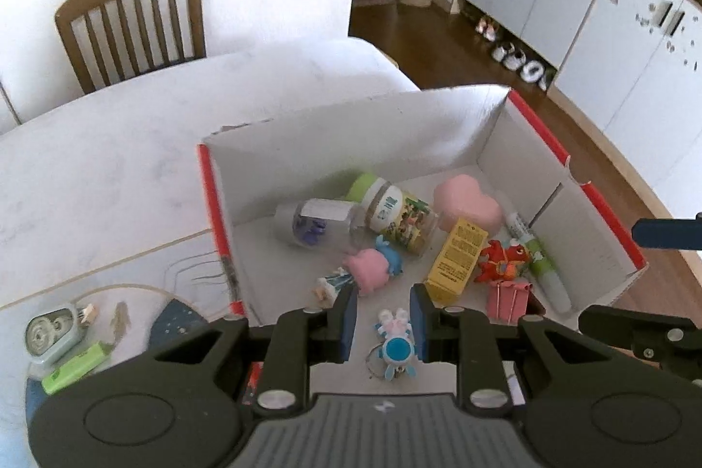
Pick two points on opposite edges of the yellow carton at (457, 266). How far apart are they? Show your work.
True size ≈ 3.1 cm
Edges: (438, 256), (471, 273)
Size in pixels = √((471 − 438)² + (273 − 256)²) = 37 px
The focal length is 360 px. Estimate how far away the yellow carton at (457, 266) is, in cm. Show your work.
Depth = focal length × true size / size in pixels = 360 × 3.1 / 37 = 30.2 cm
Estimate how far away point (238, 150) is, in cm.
25.0
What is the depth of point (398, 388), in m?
0.256
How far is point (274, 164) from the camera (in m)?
0.279
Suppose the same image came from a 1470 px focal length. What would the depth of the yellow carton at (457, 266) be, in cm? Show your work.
Depth = focal length × true size / size in pixels = 1470 × 3.1 / 37 = 123.2 cm
